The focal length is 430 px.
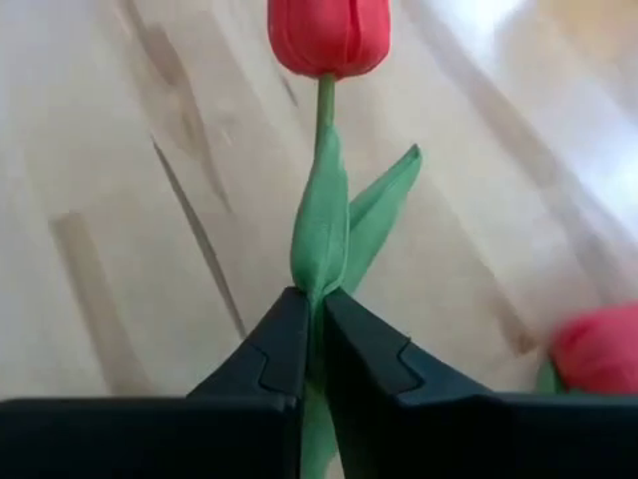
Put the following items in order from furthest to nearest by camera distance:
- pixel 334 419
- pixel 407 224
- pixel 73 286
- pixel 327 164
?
pixel 407 224 → pixel 73 286 → pixel 327 164 → pixel 334 419

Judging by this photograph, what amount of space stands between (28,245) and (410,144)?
0.142m

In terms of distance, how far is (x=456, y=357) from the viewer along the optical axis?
0.478 ft

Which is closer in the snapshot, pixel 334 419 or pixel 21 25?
pixel 334 419

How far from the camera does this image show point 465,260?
15.7 cm

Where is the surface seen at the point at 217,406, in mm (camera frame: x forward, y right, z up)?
(34, -8, -13)

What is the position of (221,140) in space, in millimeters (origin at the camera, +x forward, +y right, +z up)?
(159, -37, 37)

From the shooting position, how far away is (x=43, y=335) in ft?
0.426

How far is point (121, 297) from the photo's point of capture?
0.137 m

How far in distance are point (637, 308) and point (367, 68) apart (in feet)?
0.355

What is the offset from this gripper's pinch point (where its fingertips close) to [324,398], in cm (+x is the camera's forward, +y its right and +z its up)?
(-1.1, 0.1, -1.9)

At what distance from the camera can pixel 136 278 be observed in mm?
139

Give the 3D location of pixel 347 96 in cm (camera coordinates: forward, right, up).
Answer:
(17.1, 1.1, 5.6)

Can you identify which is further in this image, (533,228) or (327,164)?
(533,228)

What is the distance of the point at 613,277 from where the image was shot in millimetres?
162

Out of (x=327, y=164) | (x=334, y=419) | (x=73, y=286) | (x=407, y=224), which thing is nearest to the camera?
(x=334, y=419)

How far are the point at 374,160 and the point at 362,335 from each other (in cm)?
9.8

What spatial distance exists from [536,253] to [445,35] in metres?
0.098

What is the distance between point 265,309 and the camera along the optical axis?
0.142 meters

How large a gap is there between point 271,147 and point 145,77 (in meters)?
0.058

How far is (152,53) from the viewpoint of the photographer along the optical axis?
0.546ft

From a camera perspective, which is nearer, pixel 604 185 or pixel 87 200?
pixel 87 200

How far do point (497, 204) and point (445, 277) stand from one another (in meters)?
0.036

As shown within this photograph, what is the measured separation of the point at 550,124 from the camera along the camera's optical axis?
7.06 inches

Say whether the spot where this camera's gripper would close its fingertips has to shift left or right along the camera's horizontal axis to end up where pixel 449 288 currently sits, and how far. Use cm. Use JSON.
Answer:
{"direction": "right", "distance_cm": 4.4}

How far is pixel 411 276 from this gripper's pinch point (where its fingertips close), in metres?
0.053

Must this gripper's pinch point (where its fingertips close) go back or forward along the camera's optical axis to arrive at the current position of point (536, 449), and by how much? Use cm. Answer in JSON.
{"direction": "back", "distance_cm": 7.3}
